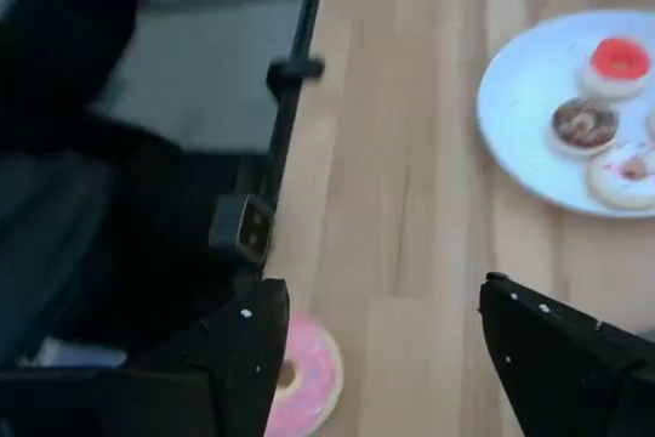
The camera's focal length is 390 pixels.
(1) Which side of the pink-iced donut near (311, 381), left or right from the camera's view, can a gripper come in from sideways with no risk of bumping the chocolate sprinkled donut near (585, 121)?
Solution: Left
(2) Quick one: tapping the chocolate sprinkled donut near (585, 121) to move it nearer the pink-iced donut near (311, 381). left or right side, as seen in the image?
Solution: Right
